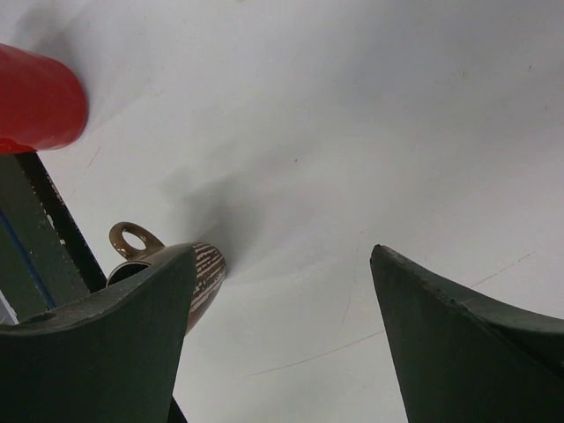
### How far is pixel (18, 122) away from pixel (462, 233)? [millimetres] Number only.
341

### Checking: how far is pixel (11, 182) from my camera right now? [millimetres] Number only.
360

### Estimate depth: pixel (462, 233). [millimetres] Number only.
248

